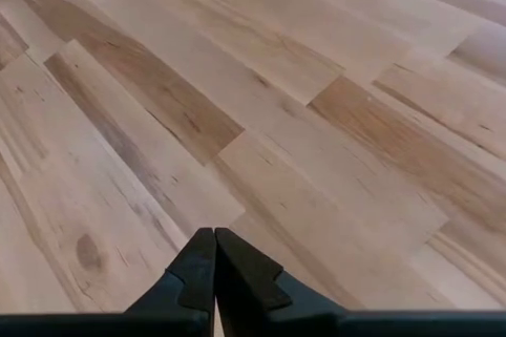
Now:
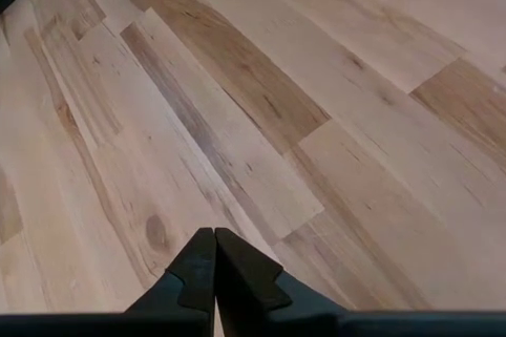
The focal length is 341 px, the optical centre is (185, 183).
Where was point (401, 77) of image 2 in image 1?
[298, 91]
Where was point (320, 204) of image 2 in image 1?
[241, 206]
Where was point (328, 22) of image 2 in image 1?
[235, 49]
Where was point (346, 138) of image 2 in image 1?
[259, 146]
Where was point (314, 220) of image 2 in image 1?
[237, 222]
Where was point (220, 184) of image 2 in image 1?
[149, 197]
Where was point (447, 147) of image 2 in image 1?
[340, 147]
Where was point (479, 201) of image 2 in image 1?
[369, 189]
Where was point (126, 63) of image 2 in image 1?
[51, 90]
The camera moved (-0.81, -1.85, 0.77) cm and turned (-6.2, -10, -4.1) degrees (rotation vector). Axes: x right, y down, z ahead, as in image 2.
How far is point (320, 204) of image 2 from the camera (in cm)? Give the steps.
In image 1: (241, 206)
Lens distortion: small
Without the rotation = (241, 206) rotated by (6.2, 10, 4.1) degrees = (304, 176)
Parallax in y = 176 − 204 = -28 px
Pixels from centre = 176 − 183 = -7 px
Depth = (focal length × move down − pixels from centre × move ahead) / parallax = (341 × (-1.85) − (-7) × 0.77) / (-28) = (-630.85 − (-5.39)) / (-28) = -625.46 / (-28) = 22.3 cm
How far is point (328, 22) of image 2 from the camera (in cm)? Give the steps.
In image 1: (235, 49)
Lens distortion: small
Without the rotation = (235, 49) rotated by (6.2, 10, 4.1) degrees = (314, 3)
Parallax in y = 3 − 22 = -19 px
Pixels from centre = 3 − 183 = -180 px
Depth = (focal length × move down − pixels from centre × move ahead) / parallax = (341 × (-1.85) − (-180) × 0.77) / (-19) = (-630.85 − (-138.6)) / (-19) = -492.25 / (-19) = 25.9 cm
